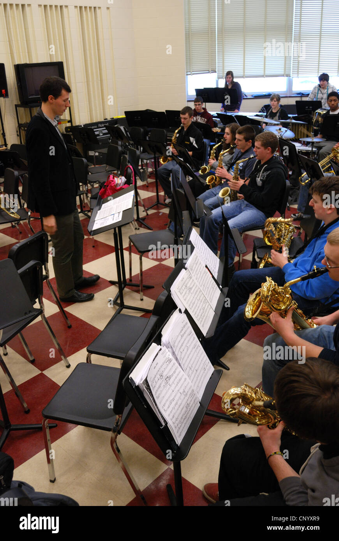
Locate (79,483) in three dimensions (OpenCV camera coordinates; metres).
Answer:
(-0.46, 1.09, 2.13)

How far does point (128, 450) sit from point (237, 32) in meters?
9.74

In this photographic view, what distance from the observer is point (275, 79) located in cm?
997

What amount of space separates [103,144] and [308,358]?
7638 millimetres

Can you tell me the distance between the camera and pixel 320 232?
2.65 m

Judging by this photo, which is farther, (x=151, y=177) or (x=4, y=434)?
(x=151, y=177)

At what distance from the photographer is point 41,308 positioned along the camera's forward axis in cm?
275

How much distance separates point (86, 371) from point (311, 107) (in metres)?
8.00

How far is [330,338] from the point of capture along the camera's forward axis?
2207 mm

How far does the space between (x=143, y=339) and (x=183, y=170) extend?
3.15m

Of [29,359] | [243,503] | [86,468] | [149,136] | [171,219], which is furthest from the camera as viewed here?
[149,136]

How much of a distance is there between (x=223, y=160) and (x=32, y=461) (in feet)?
12.6

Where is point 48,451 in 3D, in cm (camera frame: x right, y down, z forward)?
(-62, 92, 213)

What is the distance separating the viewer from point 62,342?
3227mm

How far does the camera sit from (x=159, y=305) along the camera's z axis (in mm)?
1744

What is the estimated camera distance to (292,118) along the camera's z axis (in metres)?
8.73

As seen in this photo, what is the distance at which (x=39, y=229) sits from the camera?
5.41 m

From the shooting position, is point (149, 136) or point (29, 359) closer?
point (29, 359)

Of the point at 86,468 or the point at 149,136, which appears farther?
the point at 149,136

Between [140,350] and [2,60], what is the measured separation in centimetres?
705

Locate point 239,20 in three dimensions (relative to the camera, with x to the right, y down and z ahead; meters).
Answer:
(1.55, -5.58, 9.35)

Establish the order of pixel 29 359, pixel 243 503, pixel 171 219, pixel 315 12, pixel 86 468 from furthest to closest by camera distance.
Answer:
pixel 315 12 > pixel 171 219 > pixel 29 359 > pixel 86 468 > pixel 243 503

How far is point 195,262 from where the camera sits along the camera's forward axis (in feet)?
7.05
